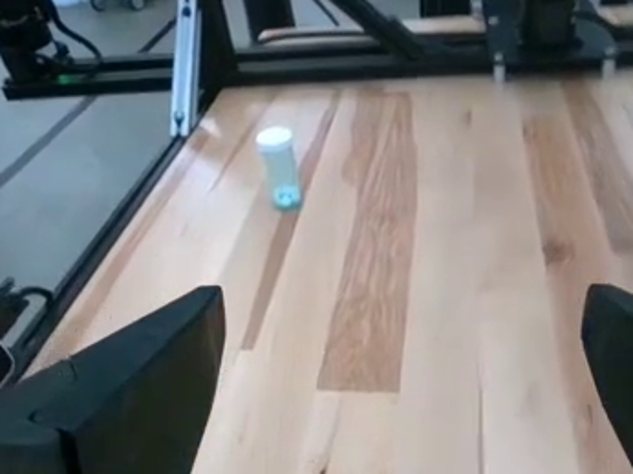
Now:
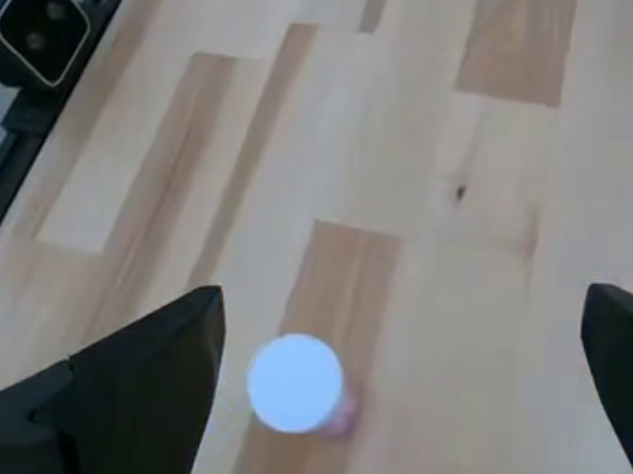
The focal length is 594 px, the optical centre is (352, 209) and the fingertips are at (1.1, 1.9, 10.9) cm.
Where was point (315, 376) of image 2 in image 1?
out of view
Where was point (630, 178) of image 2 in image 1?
[458, 444]
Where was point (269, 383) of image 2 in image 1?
out of view
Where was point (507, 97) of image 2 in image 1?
[357, 390]
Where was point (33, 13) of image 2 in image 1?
out of view
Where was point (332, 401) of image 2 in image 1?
out of view
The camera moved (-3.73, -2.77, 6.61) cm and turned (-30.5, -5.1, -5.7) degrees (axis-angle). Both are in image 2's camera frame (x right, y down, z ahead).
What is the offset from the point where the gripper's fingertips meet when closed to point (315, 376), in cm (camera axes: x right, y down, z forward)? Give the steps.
In image 1: out of view, so can't triangulate
Depth by eye ≈ 16.4 cm
Right of the camera = (x - centre x) · depth / focal length = (315 - 352) · 16.4 / 594 = -1.0 cm
Down from the camera = (y - centre y) · depth / focal length = (376 - 209) · 16.4 / 594 = 4.6 cm
Offset = (right, down, depth) - fingertips = (-1.0, 4.6, 16.4) - (1.1, 1.9, 10.9) = (-2.1, 2.7, 5.5) cm
Between the fingers? no
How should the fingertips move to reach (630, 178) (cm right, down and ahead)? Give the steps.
In image 1: (458, 444)
Lens distortion: small
With the camera's turn undone = (458, 444) rotated by (30.5, 5.1, 5.7) degrees = (499, 129)
Parallax in x = 499 - 630 = -131 px
Pixels from centre = 499 - 352 = 147 px
Depth = (focal length · move right - pixels from centre · move ahead) / parallax = (594 · (-3.73) - 147 · 6.61) / (-131) = (-2215.62 - 971.67) / (-131) = -3187.29 / (-131) = 24.3 cm
Right of the camera = (x - centre x) · depth / focal length = (630 - 352) · 24.3 / 594 = 11.4 cm
Down from the camera = (y - centre y) · depth / focal length = (178 - 209) · 24.3 / 594 = -1.3 cm
Offset = (right, down, depth) - fingertips = (11.4, -1.3, 24.3) - (1.1, 1.9, 10.9) = (10.3, -3.2, 13.4) cm
Between the fingers? no
